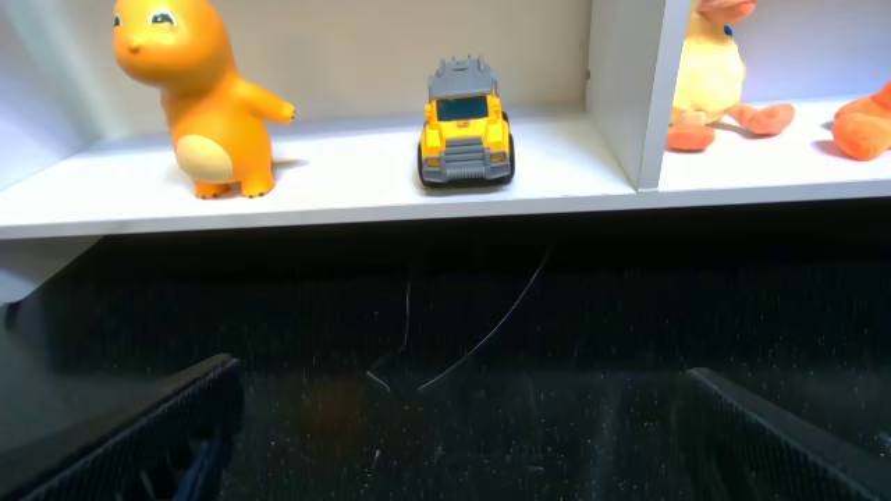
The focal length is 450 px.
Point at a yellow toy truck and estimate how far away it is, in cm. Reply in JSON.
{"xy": [465, 148], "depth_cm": 27.9}
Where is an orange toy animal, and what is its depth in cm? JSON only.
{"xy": [174, 56], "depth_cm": 26.5}
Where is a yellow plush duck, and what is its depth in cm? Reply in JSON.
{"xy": [713, 68], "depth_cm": 31.6}
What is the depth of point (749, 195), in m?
0.278
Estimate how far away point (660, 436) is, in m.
0.242
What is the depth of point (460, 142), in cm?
27.9
